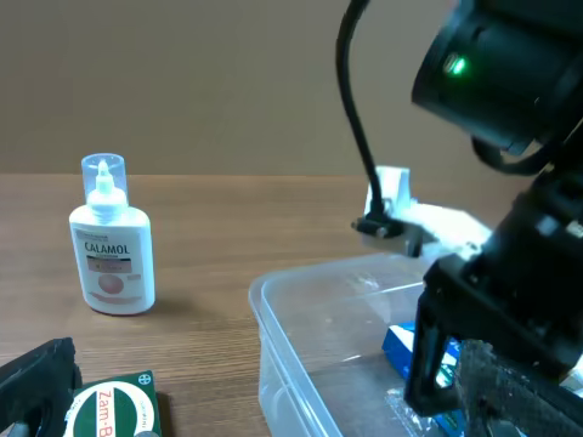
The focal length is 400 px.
1. how much do we shift the wrist sideways to center the fingers on the white Calamol bottle at (x=112, y=253)
Left 12cm
2. how do i move the hand so it points straight at the green Zam-Buk box at (x=115, y=412), left/right and up/down
Left 9cm / down 14cm
3. I need the approach-axis distance from the fingertips to the green Zam-Buk box at (x=115, y=412).
9cm
